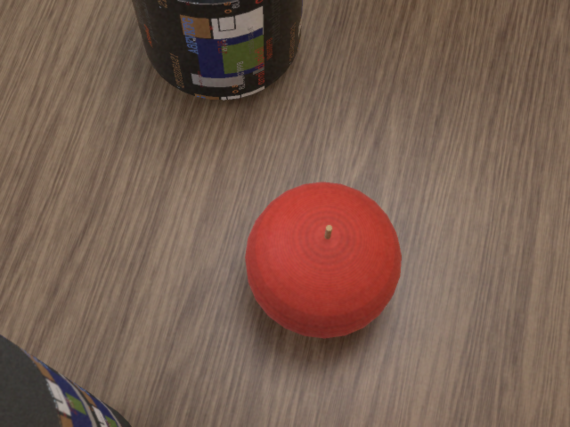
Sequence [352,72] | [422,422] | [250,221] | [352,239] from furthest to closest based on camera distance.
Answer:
[352,72] → [250,221] → [422,422] → [352,239]

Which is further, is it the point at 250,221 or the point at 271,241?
the point at 250,221

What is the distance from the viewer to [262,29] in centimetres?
35.8

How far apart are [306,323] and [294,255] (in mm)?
30

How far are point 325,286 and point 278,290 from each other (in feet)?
0.07

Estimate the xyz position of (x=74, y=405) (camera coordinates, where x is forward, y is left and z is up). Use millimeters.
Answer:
(236, 63, -57)

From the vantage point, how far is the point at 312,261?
12.53 inches

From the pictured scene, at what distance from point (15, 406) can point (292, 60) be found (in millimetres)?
275

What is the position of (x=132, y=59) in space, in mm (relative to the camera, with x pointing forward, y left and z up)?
(421, 81, 82)

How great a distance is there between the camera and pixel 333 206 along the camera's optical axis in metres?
0.33

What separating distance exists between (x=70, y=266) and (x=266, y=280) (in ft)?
0.36

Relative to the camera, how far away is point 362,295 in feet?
1.06

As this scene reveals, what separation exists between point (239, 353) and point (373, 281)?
0.08m

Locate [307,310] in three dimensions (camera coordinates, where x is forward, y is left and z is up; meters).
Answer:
(0.323, -0.009, -0.039)

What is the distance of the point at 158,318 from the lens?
372 mm

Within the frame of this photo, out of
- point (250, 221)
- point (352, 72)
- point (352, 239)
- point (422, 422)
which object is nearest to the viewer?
point (352, 239)

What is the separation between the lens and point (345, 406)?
0.36m

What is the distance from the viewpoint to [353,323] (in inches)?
13.02

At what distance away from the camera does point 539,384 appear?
1.192ft

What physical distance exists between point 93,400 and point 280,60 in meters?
0.19

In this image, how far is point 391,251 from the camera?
1.085 feet

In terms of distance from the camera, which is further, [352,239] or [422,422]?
[422,422]

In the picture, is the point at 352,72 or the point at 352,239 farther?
the point at 352,72
